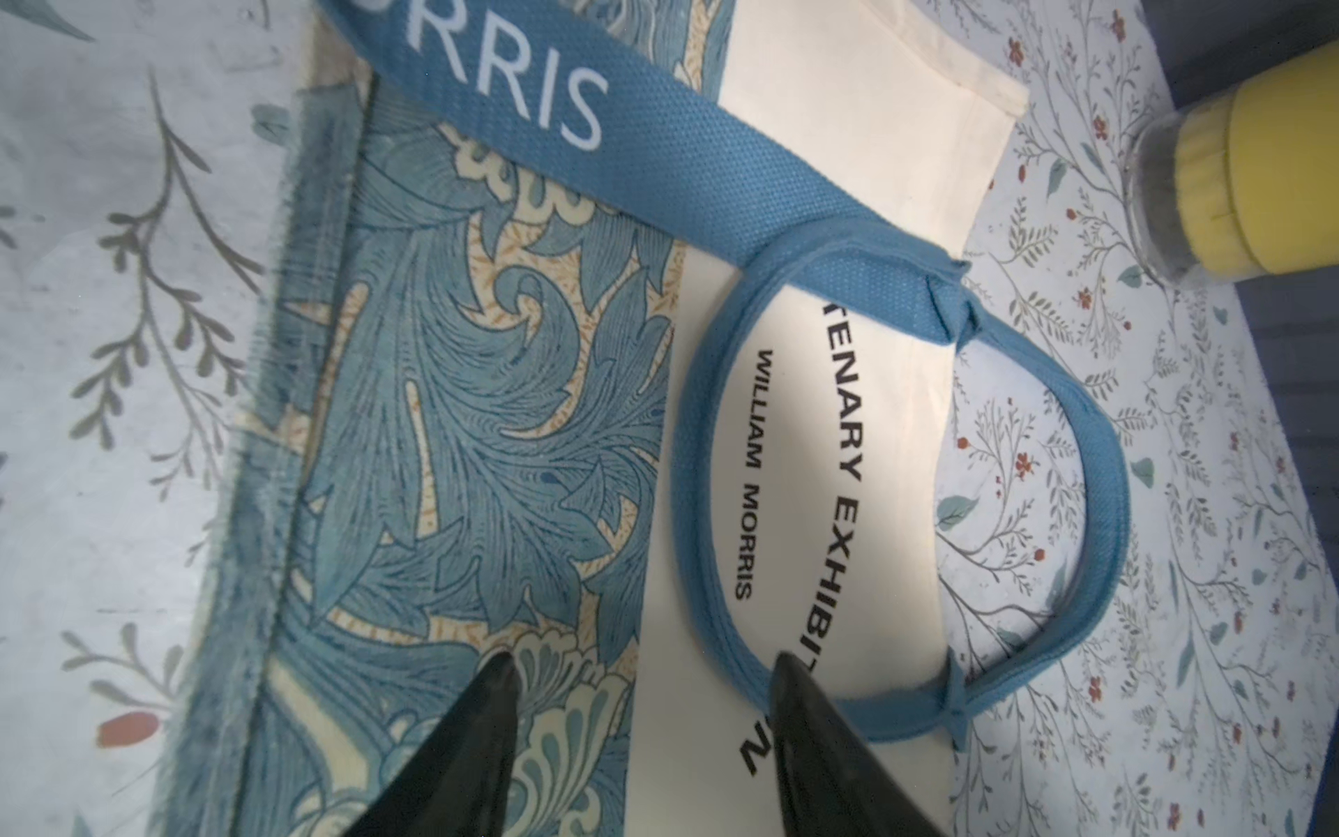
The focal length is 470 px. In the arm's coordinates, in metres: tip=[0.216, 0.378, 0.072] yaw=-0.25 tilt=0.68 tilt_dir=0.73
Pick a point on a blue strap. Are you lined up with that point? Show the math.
Blue strap: pixel (579, 109)
Spot straight below the gripper: (577, 599)
Error right in the image ≈ -0.007 m
Error up in the image ≈ 0.140 m
Image right, in the arm's axes = (cos(yaw), sin(yaw)) = (cos(-0.25), sin(-0.25)) = (0.969, -0.247)
Image up, in the arm's axes = (-sin(yaw), cos(yaw)) = (0.247, 0.969)
Move = error right × image right + error up × image up = -0.007 × (0.969, -0.247) + 0.140 × (0.247, 0.969) = (0.028, 0.137) m
New position = tip + move = (0.216, 0.378) + (0.028, 0.137) = (0.244, 0.515) m
Distance to move = √(0.028² + 0.137²) = 0.140 m
Lined up (within 0.02 m)? 0.140 ≥ 0.02, so no
